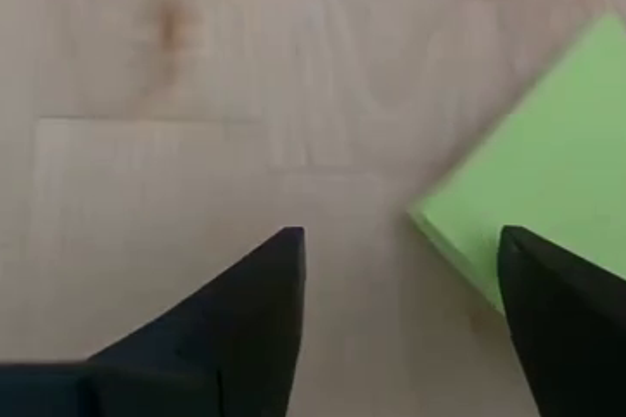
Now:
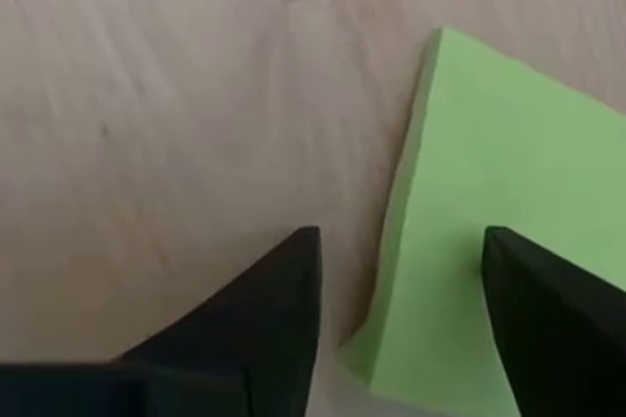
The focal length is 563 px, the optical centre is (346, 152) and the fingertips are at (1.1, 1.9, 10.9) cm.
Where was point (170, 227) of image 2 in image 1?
[321, 135]
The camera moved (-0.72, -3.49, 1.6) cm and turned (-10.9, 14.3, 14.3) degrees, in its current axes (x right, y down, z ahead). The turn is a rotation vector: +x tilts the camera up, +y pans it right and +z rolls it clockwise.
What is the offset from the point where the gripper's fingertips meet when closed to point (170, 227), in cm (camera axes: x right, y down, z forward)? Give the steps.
Match in image 1: (321, 135)
Lens distortion: small
Corrected for the turn = (321, 135) rotated by (10.9, -14.3, -14.3) degrees = (157, 49)
Disparity in y = 49 - 227 = -178 px
Pixels from centre = 49 - 152 = -103 px
Depth = (focal length * move down - pixels from centre * move ahead) / disparity = (563 * (-3.49) - (-103) * 1.6) / (-178) = (-1964.87 - (-164.8)) / (-178) = -1800.07 / (-178) = 10.1 cm
Right of the camera = (x - centre x) * depth / focal length = (170 - 346) * 10.1 / 563 = -3.2 cm
Down from the camera = (y - centre y) * depth / focal length = (227 - 152) * 10.1 / 563 = 1.3 cm
Offset = (right, down, depth) - fingertips = (-3.2, 1.3, 10.1) - (1.1, 1.9, 10.9) = (-4.3, -0.6, -0.8) cm
If I closed now, would that point be between the fingertips? maybe
